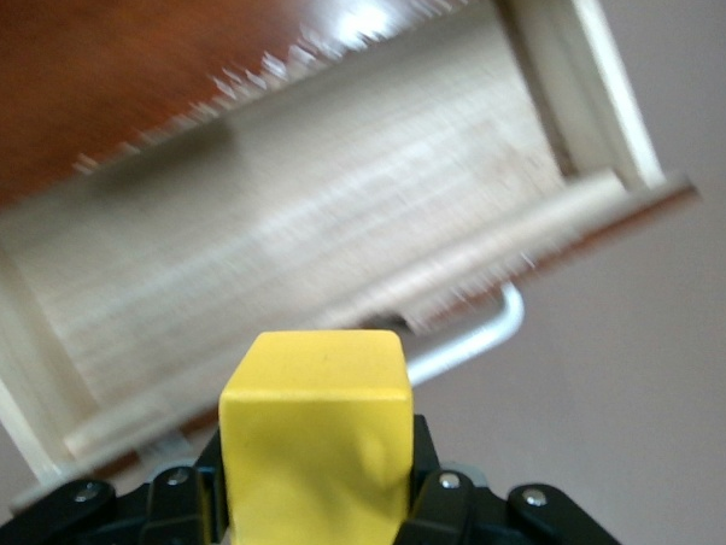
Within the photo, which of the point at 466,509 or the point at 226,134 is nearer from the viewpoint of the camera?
the point at 466,509

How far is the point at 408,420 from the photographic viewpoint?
0.397 feet

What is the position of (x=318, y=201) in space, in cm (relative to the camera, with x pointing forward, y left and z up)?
(25.8, 2.4, 3.9)

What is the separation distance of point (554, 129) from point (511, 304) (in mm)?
105

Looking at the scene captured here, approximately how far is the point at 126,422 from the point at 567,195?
0.839 ft

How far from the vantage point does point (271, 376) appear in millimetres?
130

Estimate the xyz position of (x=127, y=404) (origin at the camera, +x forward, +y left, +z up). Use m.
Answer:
(0.250, 0.128, -0.071)

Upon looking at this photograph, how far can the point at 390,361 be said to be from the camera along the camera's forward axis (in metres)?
0.14

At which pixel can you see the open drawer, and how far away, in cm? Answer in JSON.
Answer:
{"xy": [298, 269], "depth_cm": 26.1}

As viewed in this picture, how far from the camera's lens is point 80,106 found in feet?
0.53

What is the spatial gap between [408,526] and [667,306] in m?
0.41

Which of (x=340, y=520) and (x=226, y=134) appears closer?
(x=340, y=520)

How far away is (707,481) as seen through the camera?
1.403ft

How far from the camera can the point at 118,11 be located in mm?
160

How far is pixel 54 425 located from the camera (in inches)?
8.98

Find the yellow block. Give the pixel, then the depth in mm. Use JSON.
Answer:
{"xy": [318, 443], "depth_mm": 121}

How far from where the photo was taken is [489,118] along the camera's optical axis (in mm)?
261

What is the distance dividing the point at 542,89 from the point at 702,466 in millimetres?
387

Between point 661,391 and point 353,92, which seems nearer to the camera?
point 353,92
